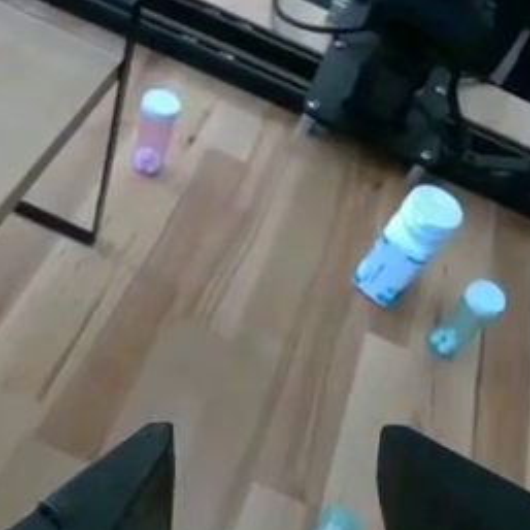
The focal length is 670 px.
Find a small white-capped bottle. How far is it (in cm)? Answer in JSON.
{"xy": [425, 221], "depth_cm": 43.5}
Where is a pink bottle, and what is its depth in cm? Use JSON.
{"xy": [161, 106], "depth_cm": 46.4}
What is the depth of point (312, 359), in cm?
45.4
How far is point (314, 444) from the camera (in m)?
0.42
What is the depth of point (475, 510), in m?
0.07
